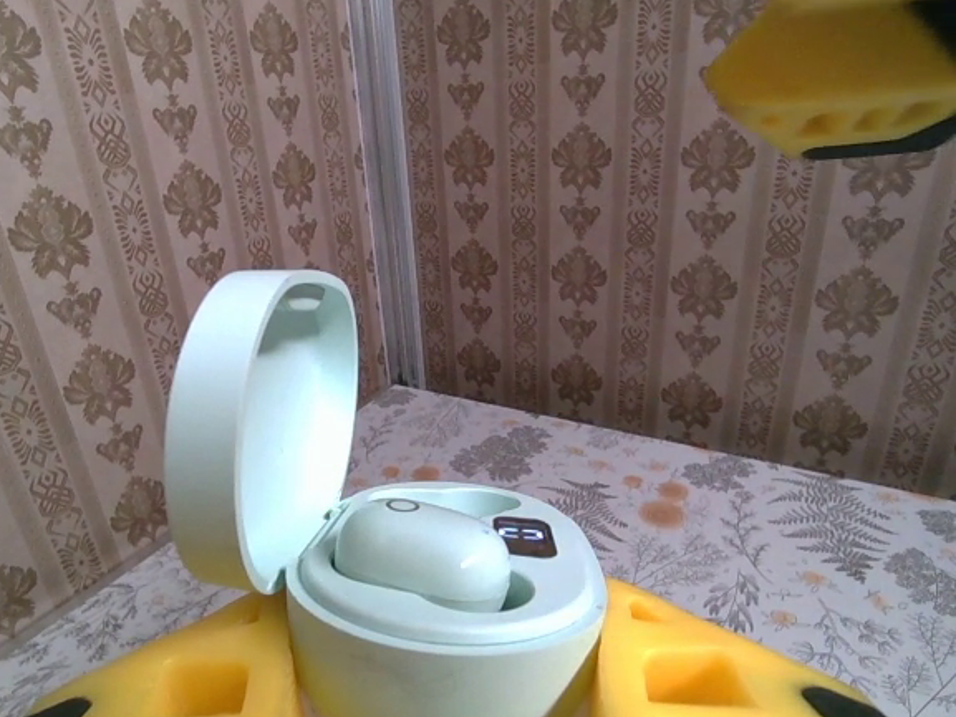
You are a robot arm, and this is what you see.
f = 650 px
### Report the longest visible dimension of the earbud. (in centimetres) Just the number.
2.2

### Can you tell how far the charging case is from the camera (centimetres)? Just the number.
6.9

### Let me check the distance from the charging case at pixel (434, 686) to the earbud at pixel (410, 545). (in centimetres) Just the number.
1.6

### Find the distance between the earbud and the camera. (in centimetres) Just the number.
7.8

